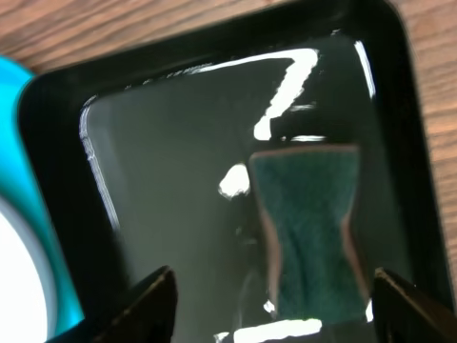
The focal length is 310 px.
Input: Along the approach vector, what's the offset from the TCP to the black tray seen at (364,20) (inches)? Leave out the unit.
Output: 3.7
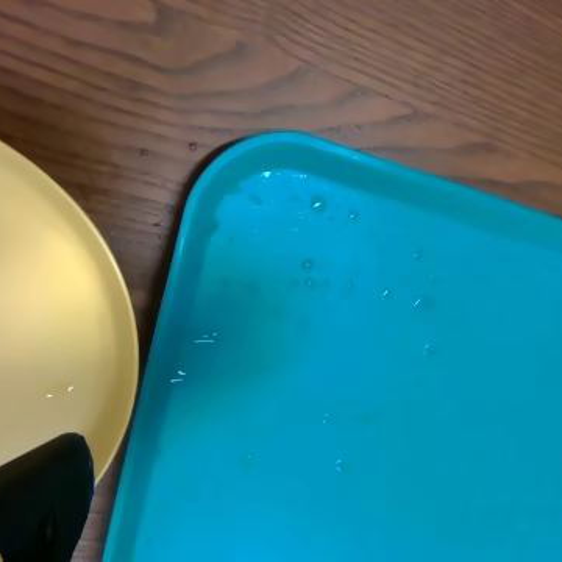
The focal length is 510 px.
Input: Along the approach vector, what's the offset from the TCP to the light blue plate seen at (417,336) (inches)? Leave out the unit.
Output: 6.6
